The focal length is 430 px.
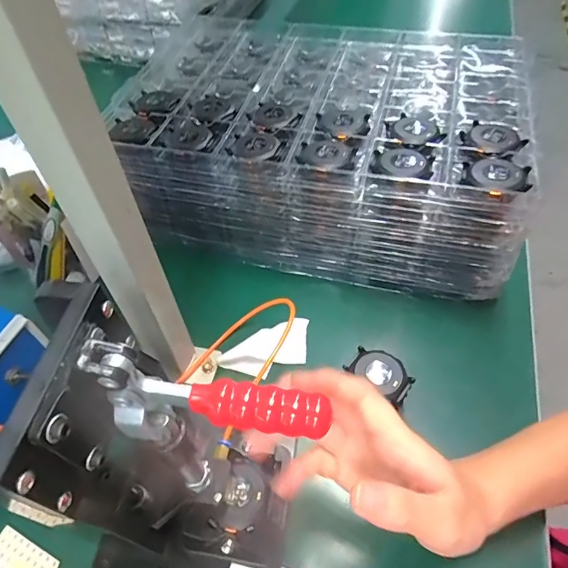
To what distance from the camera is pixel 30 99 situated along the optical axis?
0.656 ft

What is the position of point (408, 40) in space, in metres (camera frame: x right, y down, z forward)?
(0.158, -0.309, 0.558)

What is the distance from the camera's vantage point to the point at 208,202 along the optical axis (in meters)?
0.460

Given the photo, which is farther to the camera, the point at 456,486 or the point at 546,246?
the point at 546,246

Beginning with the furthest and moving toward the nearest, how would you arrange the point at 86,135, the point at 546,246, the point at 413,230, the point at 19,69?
the point at 546,246, the point at 413,230, the point at 86,135, the point at 19,69

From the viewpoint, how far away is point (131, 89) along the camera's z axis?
0.505m

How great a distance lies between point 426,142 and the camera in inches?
16.49

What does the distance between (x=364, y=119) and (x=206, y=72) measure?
21.0cm

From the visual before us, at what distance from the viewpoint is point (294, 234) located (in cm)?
46.2

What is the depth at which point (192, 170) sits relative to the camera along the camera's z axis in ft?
1.423

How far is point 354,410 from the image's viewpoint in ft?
0.800

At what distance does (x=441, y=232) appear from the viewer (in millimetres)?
405

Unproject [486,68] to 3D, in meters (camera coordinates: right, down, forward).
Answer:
(0.241, -0.257, 0.524)

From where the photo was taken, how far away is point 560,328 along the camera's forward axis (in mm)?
1193

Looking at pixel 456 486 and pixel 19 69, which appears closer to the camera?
pixel 19 69

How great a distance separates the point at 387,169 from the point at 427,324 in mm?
190

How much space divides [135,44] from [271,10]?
73.6cm

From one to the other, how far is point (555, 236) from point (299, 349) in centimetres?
147.9

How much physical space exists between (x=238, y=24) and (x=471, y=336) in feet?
1.650

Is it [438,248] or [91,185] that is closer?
[91,185]

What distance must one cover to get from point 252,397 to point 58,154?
159mm

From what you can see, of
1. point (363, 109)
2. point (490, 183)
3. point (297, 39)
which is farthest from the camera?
point (297, 39)

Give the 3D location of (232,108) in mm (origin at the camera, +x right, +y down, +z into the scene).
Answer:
(-56, -190, 473)
